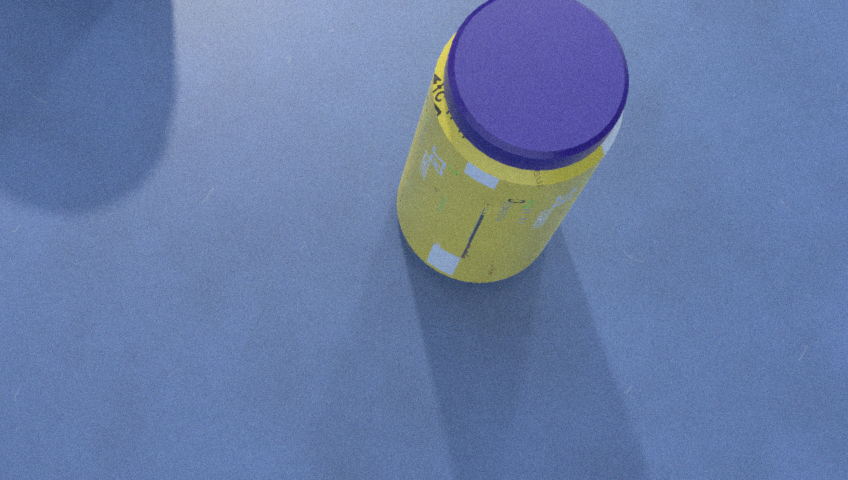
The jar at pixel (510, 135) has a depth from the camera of 0.498 metres.
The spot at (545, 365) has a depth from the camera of 0.627 metres.
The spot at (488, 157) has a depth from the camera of 0.512 metres.
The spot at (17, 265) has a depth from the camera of 0.613 metres.
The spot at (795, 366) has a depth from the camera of 0.640 metres.
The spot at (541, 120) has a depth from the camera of 0.501 metres.
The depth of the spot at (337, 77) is 0.655 metres.
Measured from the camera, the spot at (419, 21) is 0.668 metres away.
